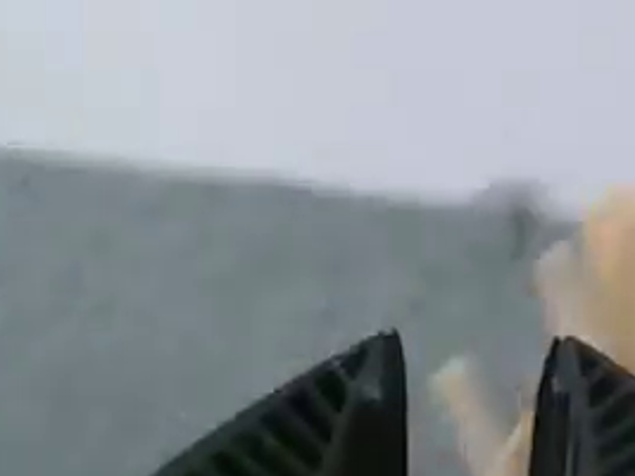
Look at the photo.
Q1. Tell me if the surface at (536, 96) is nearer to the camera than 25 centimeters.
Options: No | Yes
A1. No

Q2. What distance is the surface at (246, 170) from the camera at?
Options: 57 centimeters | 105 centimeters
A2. 57 centimeters

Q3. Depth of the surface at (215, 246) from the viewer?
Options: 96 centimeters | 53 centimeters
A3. 53 centimeters

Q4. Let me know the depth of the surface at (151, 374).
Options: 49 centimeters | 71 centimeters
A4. 49 centimeters

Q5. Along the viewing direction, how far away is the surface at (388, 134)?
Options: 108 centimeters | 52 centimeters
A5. 52 centimeters

